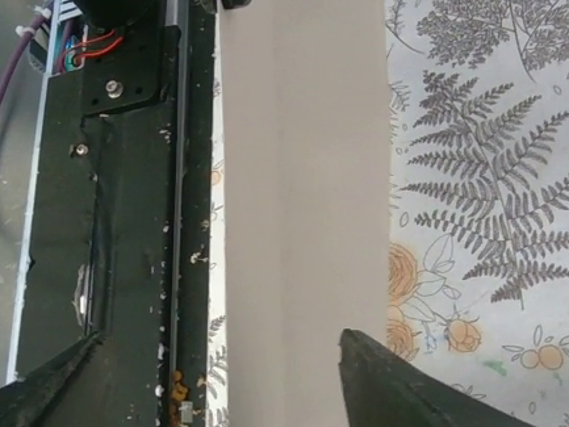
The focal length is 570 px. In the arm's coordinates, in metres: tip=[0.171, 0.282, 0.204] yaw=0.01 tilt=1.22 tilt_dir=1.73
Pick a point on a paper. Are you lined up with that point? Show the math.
Paper: pixel (302, 41)
Where the gripper would land if lowered straight down: (280, 371)
Error right in the picture ~ 0.019 m
Error up in the picture ~ 0.112 m
Picture right, in the arm's axes = (cos(yaw), sin(yaw)) = (cos(0.01), sin(0.01)) = (1.000, 0.010)
Picture up, in the arm's axes = (-sin(yaw), cos(yaw)) = (-0.010, 1.000)
Move = error right * picture right + error up * picture up = 0.019 * (1.000, 0.010) + 0.112 * (-0.010, 1.000) = (0.018, 0.112) m
Goal = tip + move = (0.171, 0.282) + (0.018, 0.112) = (0.189, 0.394) m
Length of the move = sqrt(0.018**2 + 0.112**2) = 0.113 m
Lined up (within 0.02 m)? 0.113 >= 0.02, so no
